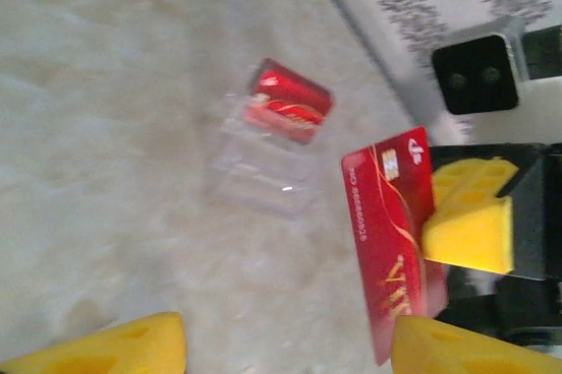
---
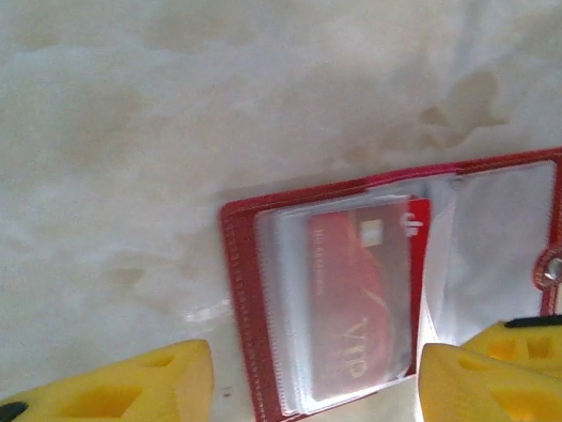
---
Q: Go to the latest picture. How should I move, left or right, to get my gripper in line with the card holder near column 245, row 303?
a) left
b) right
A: a)
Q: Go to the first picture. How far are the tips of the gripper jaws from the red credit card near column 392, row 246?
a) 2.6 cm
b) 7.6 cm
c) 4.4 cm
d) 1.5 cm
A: b)
